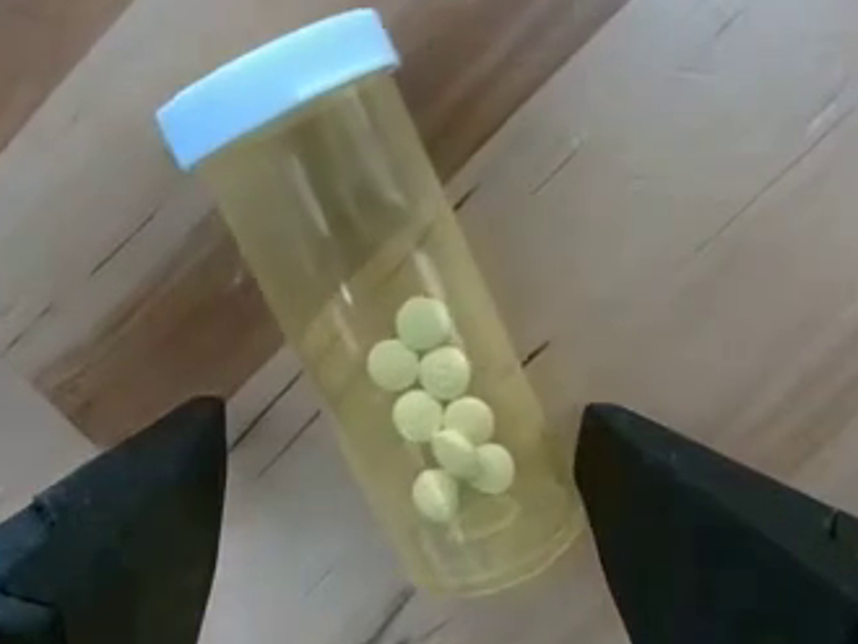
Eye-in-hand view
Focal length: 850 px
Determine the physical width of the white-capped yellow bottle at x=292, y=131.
Approximately 0.023 m
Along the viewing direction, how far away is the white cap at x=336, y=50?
Approximately 0.091 m
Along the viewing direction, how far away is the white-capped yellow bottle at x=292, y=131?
Approximately 0.094 m
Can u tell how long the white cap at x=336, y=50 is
Approximately 0.027 m
